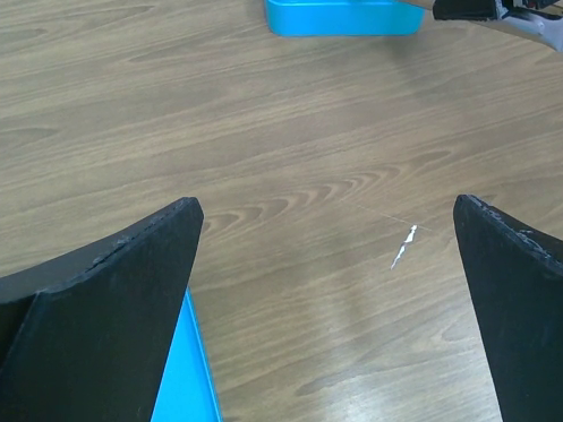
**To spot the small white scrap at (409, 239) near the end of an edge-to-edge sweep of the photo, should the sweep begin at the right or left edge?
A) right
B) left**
B

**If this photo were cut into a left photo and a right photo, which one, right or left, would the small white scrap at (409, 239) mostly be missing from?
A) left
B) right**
A

